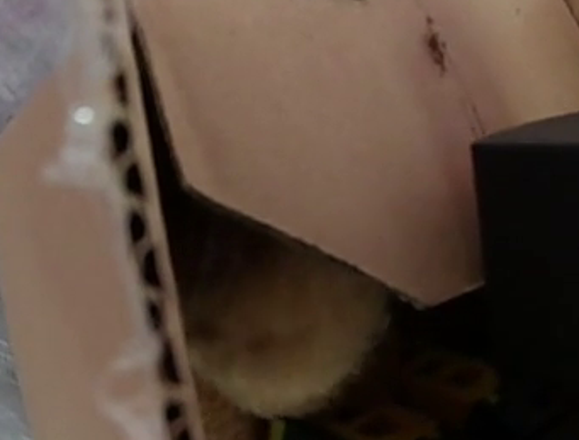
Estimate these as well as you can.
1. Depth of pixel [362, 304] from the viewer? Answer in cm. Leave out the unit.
15.8
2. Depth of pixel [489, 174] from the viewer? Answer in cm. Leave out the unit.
11.9
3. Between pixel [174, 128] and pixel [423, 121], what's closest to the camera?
pixel [174, 128]
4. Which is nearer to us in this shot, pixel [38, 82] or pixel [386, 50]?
pixel [386, 50]
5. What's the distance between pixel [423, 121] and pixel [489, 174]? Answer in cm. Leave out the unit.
2.5
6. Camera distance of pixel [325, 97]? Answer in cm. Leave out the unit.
12.6
